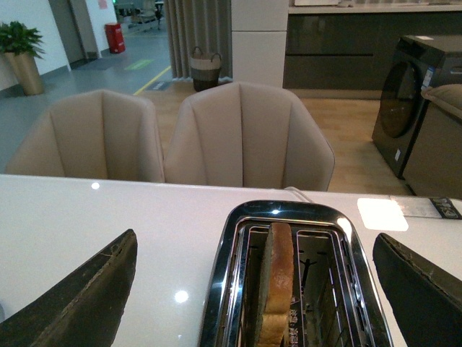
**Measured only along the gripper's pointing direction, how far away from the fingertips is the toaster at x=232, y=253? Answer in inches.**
5.7

